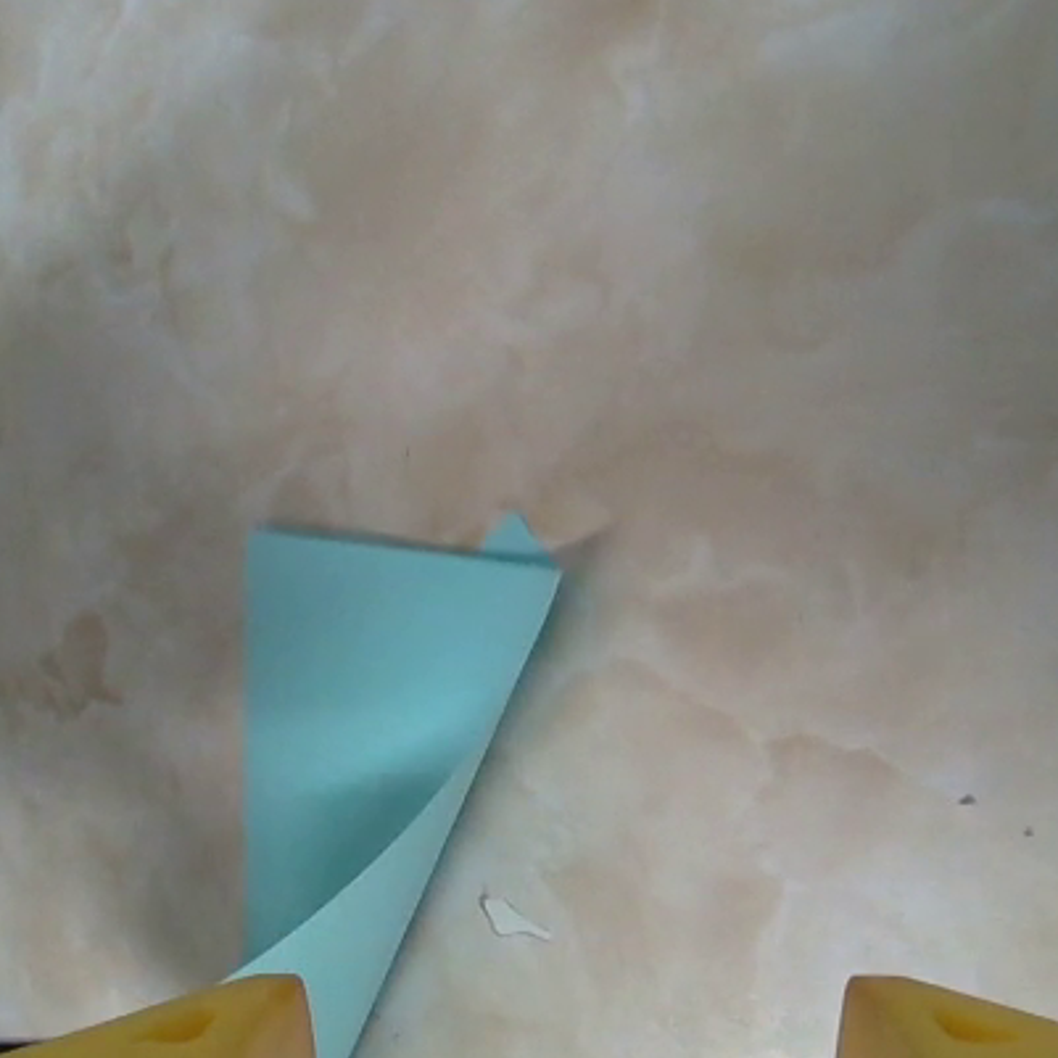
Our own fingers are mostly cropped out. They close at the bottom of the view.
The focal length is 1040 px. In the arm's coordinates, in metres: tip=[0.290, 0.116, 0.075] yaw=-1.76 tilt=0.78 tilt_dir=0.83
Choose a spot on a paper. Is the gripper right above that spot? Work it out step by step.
Paper: at (391, 650)
Spot straight below the gripper: (878, 865)
Error right in the image ~ -0.096 m
Error up in the image ~ 0.025 m
Image right, in the arm's axes = (cos(yaw), sin(yaw)) = (cos(-1.76), sin(-1.76)) = (-0.188, -0.982)
Image up, in the arm's axes = (-sin(yaw), cos(yaw)) = (0.982, -0.188)
Move = error right * image right + error up * image up = -0.096 * (-0.188, -0.982) + 0.025 * (0.982, -0.188) = (0.043, 0.090) m
Goal = tip + move = (0.290, 0.116) + (0.043, 0.090) = (0.333, 0.206) m
Distance to move = sqrt(0.043**2 + 0.090**2) = 0.100 m
Lined up (within 0.02 m)? 0.100 >= 0.02, so no
